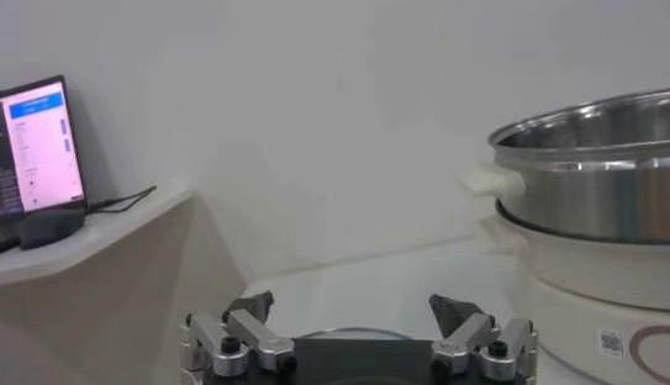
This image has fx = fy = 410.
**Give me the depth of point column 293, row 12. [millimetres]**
about 683 millimeters

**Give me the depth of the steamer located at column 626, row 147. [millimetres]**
about 280 millimeters

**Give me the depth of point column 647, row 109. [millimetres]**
about 467 millimeters

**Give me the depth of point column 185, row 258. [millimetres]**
about 815 millimeters

